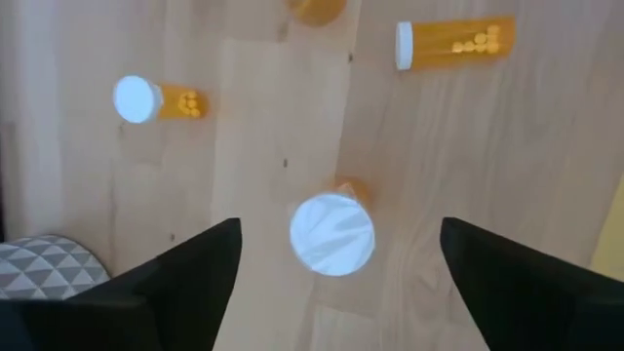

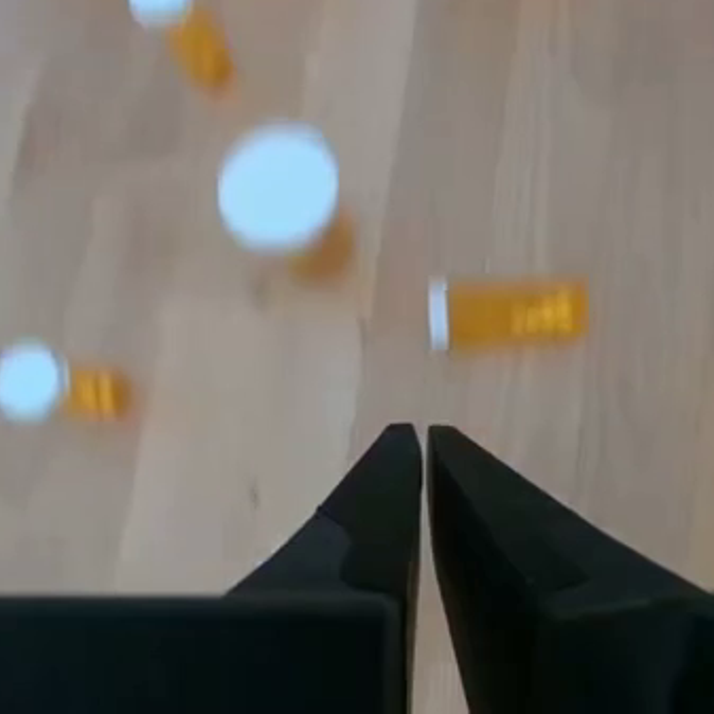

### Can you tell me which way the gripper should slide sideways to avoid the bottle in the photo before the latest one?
left

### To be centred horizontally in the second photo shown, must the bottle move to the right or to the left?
left

